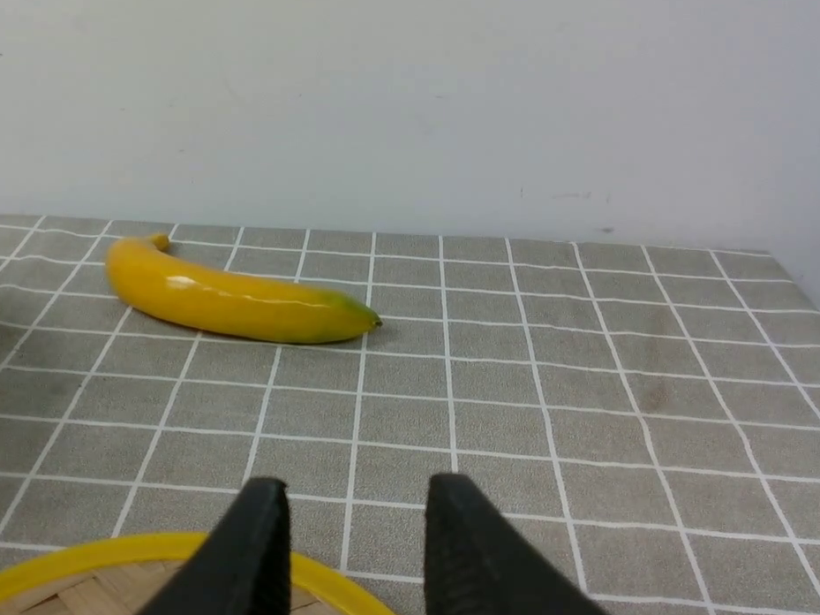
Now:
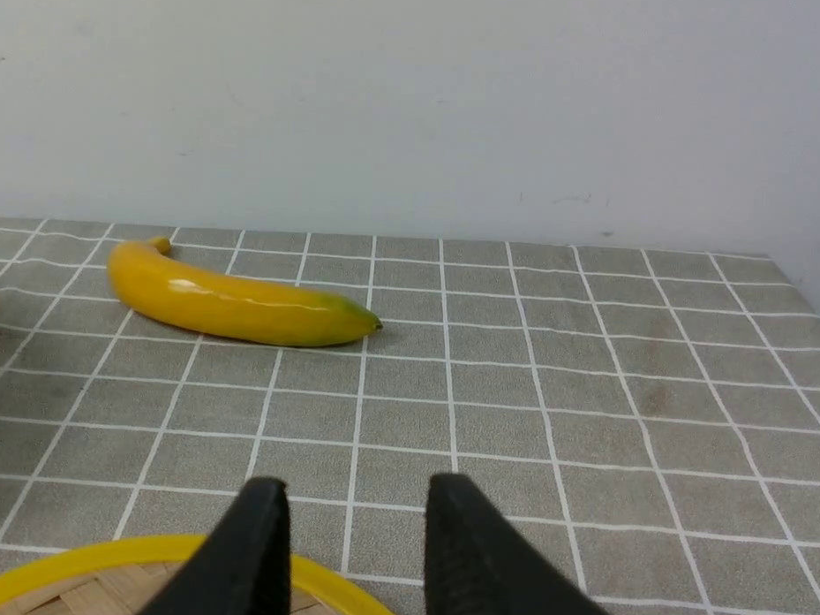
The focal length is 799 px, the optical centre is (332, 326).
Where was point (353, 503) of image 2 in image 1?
[352, 500]
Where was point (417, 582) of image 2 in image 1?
[416, 580]
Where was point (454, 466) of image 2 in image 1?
[453, 463]
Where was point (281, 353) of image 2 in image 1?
[280, 349]
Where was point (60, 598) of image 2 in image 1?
[58, 596]
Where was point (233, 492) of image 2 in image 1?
[232, 490]
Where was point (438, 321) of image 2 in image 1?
[437, 318]
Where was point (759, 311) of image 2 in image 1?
[760, 308]
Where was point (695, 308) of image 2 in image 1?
[696, 305]
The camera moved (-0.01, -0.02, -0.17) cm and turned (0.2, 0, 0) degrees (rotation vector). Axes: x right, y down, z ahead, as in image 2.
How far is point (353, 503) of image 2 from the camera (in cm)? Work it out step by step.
Same point in image 1: (352, 500)
Lens distortion: small
Without the rotation = (352, 500) rotated by (-0.2, 0, 0) degrees = (352, 503)
Parallax in x = 352 - 353 = -1 px, too small to triangulate
Depth: about 34.8 cm
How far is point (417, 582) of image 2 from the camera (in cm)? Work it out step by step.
Same point in image 1: (416, 580)
Lens distortion: small
Without the rotation = (416, 580) rotated by (-0.2, 0, 0) degrees = (416, 583)
Parallax in x = 416 - 417 = -1 px, too small to triangulate
Depth: about 31.2 cm
